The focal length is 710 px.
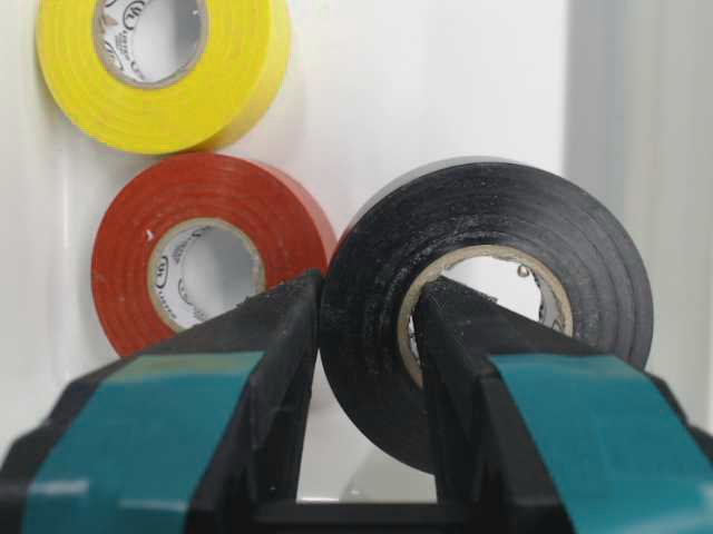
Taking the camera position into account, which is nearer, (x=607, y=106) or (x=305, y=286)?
(x=305, y=286)

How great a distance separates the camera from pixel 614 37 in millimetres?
202

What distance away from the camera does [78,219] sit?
0.234 m

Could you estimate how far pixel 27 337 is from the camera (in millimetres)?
226

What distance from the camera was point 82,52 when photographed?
0.210 metres

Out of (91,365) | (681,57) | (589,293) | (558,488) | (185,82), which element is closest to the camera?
(558,488)

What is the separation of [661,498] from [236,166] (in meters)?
0.156

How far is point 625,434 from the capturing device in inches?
2.98

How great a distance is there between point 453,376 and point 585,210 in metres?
0.049

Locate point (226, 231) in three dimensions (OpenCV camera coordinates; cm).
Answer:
(-3.7, -1.0, 22.4)

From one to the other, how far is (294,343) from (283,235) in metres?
0.077

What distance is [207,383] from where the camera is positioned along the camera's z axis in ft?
0.313

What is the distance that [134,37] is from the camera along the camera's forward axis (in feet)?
0.727

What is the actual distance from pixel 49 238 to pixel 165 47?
2.86 inches

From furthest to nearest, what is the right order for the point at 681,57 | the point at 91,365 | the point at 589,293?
the point at 91,365 → the point at 681,57 → the point at 589,293

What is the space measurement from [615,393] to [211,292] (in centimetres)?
16.0

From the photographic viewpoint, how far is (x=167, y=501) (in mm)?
75

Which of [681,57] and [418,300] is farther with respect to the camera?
[681,57]

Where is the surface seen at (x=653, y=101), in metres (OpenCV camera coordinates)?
(0.084, -0.044, 0.192)

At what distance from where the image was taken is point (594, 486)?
7.0cm

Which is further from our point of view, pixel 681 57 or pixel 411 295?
pixel 681 57

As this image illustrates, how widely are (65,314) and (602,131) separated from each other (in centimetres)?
17.9

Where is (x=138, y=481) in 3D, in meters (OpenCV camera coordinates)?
(-0.022, 0.023, 0.076)
